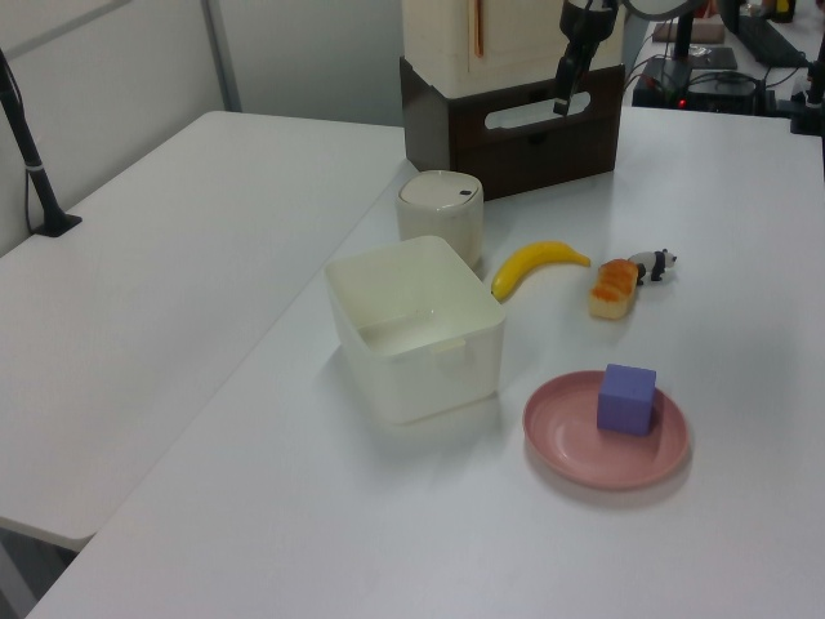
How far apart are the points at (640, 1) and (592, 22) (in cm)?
15.2
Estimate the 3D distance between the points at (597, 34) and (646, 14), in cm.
15.1
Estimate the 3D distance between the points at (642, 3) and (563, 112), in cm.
26.2
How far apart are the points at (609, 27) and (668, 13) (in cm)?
16.8
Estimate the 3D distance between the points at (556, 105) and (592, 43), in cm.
10.9
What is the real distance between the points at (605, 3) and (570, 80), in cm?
11.1
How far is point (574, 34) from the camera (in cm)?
107.6
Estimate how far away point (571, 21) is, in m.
1.067
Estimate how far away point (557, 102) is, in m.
1.147
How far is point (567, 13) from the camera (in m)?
1.067
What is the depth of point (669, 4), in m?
0.895
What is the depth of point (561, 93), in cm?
111.5
